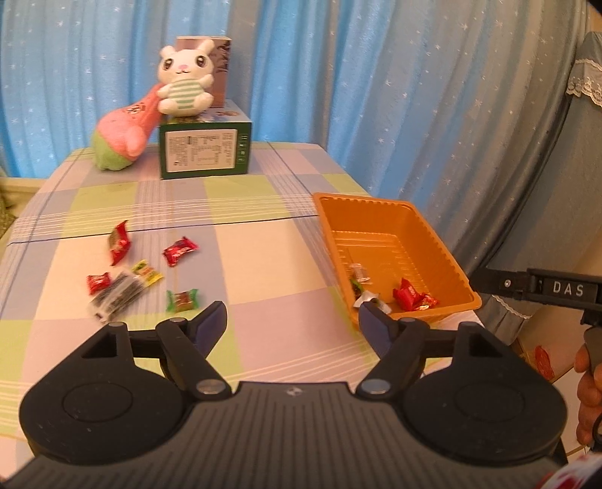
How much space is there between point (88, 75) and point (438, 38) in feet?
3.982

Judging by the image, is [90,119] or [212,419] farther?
[90,119]

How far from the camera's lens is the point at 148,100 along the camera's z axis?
56.9 cm

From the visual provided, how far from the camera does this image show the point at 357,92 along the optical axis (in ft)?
2.773

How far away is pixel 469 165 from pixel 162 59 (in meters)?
1.140

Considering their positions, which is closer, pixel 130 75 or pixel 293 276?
pixel 293 276

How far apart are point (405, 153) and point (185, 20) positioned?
912 mm

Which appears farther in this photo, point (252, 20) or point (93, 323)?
point (252, 20)

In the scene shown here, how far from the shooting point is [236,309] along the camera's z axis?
355mm

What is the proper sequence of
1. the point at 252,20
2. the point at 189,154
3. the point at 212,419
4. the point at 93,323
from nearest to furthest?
1. the point at 212,419
2. the point at 93,323
3. the point at 189,154
4. the point at 252,20

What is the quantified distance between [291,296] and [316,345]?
8.3cm

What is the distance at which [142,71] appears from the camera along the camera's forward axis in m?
0.728

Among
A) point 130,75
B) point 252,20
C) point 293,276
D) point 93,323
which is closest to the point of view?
point 93,323

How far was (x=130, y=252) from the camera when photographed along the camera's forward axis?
1.281 feet

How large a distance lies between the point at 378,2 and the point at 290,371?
3.234 ft

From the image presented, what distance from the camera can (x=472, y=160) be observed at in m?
0.962

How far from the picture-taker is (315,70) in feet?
2.511

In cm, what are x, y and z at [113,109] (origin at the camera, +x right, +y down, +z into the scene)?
(-61.7, -44.0, 74.7)

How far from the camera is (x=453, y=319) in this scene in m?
0.392

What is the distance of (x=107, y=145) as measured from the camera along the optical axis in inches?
20.20

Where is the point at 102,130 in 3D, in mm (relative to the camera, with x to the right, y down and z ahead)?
(-442, -249, 509)

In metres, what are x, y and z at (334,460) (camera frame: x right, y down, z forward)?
(0.007, 0.040, 0.038)

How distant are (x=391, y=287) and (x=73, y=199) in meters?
0.645
